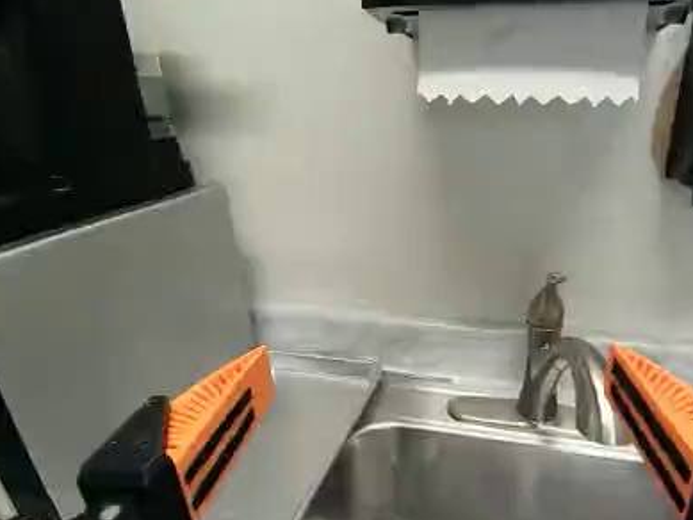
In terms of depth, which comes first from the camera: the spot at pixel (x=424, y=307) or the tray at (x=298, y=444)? The tray at (x=298, y=444), it seems.
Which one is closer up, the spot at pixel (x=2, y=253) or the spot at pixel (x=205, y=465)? The spot at pixel (x=205, y=465), it seems.
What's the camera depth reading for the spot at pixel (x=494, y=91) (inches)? About 14.9 inches.
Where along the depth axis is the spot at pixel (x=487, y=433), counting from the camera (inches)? Somewhere near 22.4 inches.
